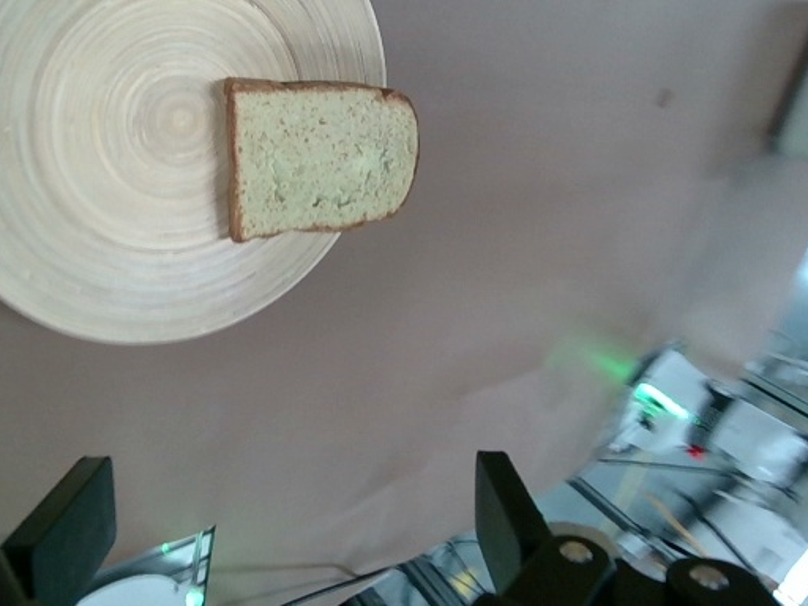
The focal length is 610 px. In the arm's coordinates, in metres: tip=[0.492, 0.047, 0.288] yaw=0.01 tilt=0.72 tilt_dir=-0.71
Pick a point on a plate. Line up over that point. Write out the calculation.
Plate: at (84, 41)
Spot straight below the gripper: (57, 142)
Gap right in the picture ≈ 0.029 m
Gap up in the picture ≈ 0.055 m
Picture right, in the arm's axes = (cos(yaw), sin(yaw)) = (cos(0.01), sin(0.01)) = (1.000, 0.010)
Picture up, in the arm's axes = (-sin(yaw), cos(yaw)) = (-0.010, 1.000)
Move = gap right * picture right + gap up * picture up = 0.029 * (1.000, 0.010) + 0.055 * (-0.010, 1.000) = (0.028, 0.055) m
New position = tip + move = (0.492, 0.047) + (0.028, 0.055) = (0.520, 0.102) m
Distance to move = sqrt(0.028^2 + 0.055^2) = 0.062 m
Lined up before moving (within 0.02 m)? 0.062 >= 0.02, so no
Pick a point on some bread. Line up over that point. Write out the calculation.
Bread: at (322, 152)
Spot straight below the gripper: (57, 142)
Gap right in the picture ≈ 0.167 m
Gap up in the picture ≈ -0.039 m
Picture right, in the arm's axes = (cos(yaw), sin(yaw)) = (cos(0.01), sin(0.01)) = (1.000, 0.010)
Picture up, in the arm's axes = (-sin(yaw), cos(yaw)) = (-0.010, 1.000)
Move = gap right * picture right + gap up * picture up = 0.167 * (1.000, 0.010) + (-0.039) * (-0.010, 1.000) = (0.167, -0.037) m
New position = tip + move = (0.492, 0.047) + (0.167, -0.037) = (0.659, 0.010) m
Distance to move = sqrt(0.167^2 + (-0.037)^2) = 0.171 m
Lined up before moving (within 0.02 m)? 0.171 >= 0.02, so no
